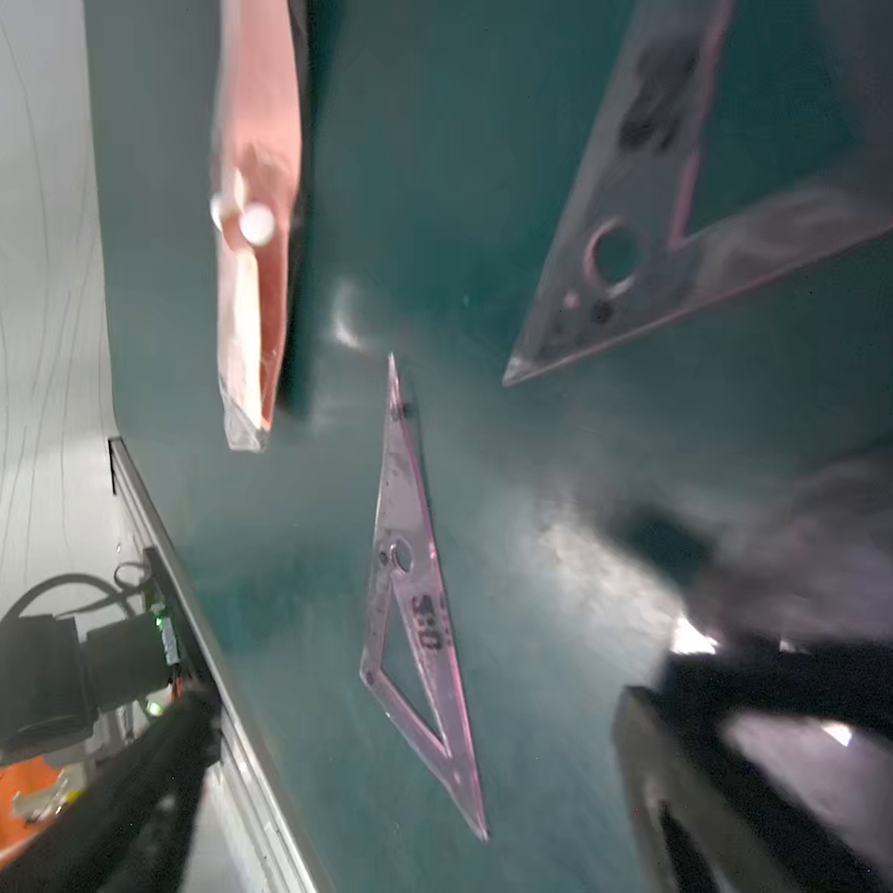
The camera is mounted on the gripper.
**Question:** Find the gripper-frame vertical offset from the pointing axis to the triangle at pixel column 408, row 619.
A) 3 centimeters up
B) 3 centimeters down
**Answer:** B) 3 centimeters down

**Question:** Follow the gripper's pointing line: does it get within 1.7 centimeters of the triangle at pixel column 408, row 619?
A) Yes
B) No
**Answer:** B) No

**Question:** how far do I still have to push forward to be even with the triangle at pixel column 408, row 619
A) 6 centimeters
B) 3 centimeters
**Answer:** A) 6 centimeters

